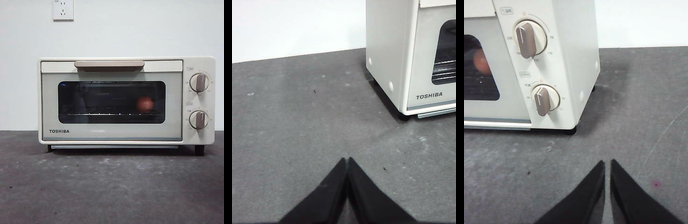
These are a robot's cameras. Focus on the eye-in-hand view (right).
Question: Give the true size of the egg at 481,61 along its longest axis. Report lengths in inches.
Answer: ~1.1 in

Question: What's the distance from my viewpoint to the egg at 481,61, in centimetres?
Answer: ~26.3 cm

